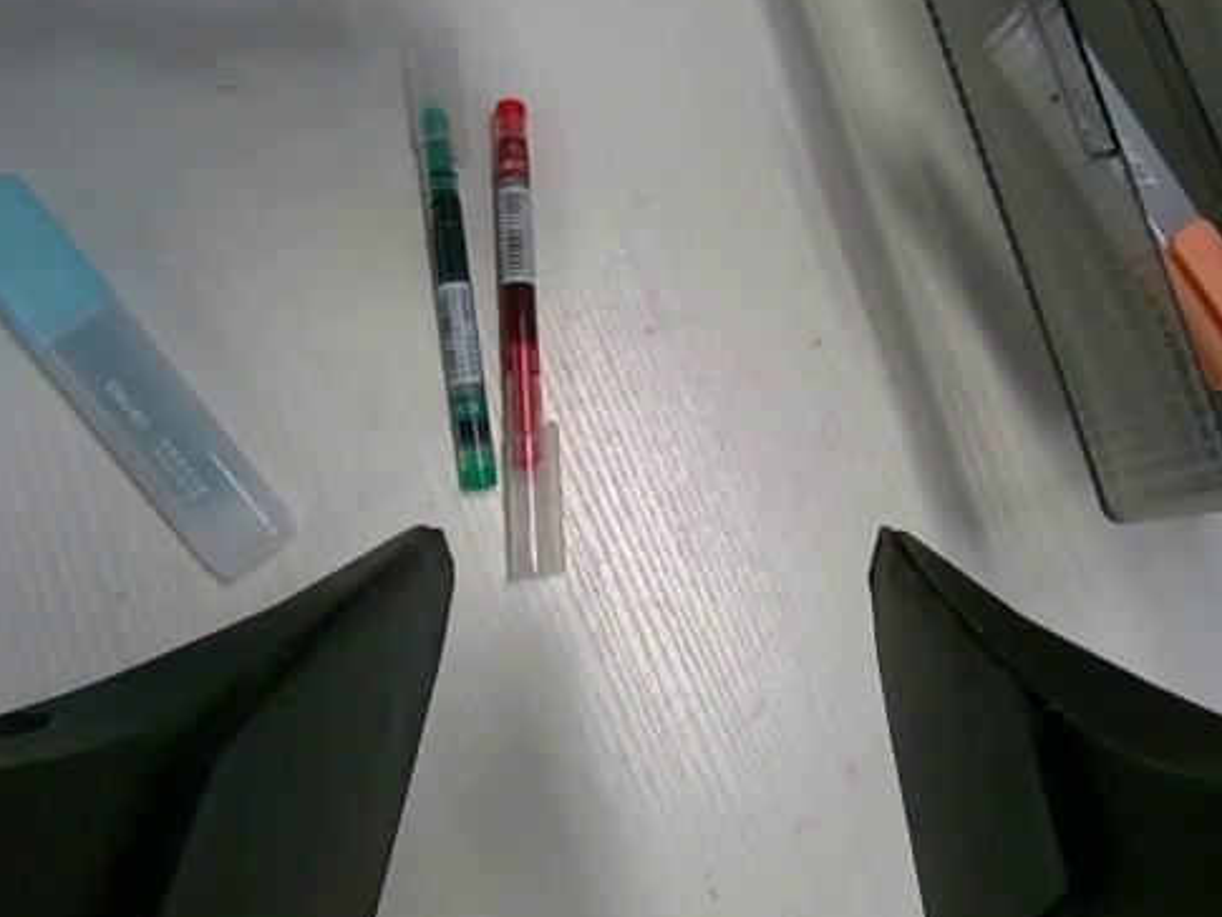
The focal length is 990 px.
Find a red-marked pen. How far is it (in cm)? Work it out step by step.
Location: (535, 537)
Opposite edges: (518, 101), (536, 574)
Span in pixels = sqrt((536 - 518)**2 + (574 - 101)**2) = 473 px
Real span ~ 14.0 cm
Distance = focal length * real span / span in pixels = 990 * 14.0 / 473 = 29.3 cm
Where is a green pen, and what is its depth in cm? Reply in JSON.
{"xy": [434, 134], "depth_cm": 28.6}
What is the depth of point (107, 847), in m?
0.06
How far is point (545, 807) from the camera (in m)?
0.26
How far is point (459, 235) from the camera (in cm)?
28.2
